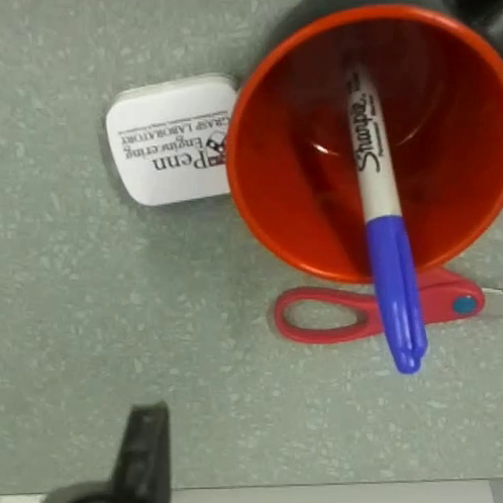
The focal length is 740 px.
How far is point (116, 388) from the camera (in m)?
0.41
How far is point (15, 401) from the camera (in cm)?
42.4
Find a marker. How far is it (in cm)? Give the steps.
Location: (383, 215)
Opposite edges: (358, 65), (410, 372)
Size in the image = sqrt((410 - 358)**2 + (372 - 65)**2) = 311 px
True size ~ 10.8 cm
Distance from the camera = focal length * true size / size in the image = 740 * 10.8 / 311 = 25.7 cm
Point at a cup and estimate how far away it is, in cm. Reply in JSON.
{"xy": [450, 158], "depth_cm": 25.9}
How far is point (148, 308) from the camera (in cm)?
37.4
